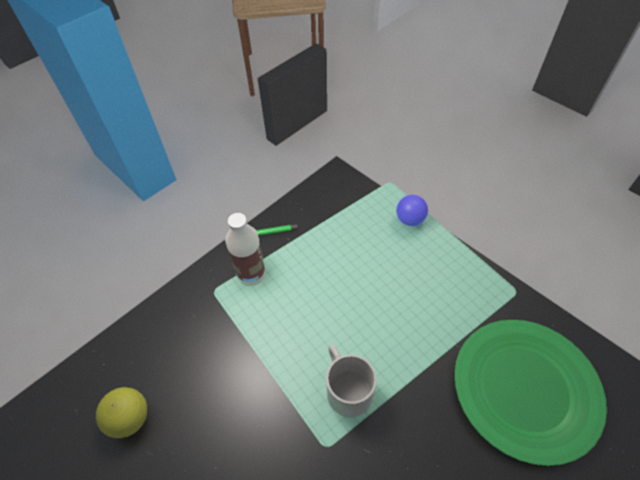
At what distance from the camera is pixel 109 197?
7.107 feet

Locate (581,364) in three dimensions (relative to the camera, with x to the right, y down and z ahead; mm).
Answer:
(451, 215, 821)

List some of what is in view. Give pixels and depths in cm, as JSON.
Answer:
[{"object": "mug", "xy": [349, 383], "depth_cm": 82.1}, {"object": "ball", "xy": [412, 210], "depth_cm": 96.9}]

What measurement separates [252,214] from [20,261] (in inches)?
38.33

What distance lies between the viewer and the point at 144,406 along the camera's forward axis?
0.769 meters

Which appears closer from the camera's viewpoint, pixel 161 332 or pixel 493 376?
pixel 493 376

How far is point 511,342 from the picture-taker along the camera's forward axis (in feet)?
2.801

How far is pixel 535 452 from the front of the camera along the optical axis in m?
0.742

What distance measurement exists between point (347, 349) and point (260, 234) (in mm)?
311

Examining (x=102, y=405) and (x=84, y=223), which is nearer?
(x=102, y=405)

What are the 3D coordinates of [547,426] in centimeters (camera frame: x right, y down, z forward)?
(37.0, 30.3, 77.3)

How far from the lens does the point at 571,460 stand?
2.398 feet

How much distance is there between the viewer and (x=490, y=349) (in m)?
0.847

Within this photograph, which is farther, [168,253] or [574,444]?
[168,253]

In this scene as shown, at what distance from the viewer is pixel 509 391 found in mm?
807

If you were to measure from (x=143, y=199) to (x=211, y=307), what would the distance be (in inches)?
54.49

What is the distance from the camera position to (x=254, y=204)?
83.58 inches

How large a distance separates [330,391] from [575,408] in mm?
410
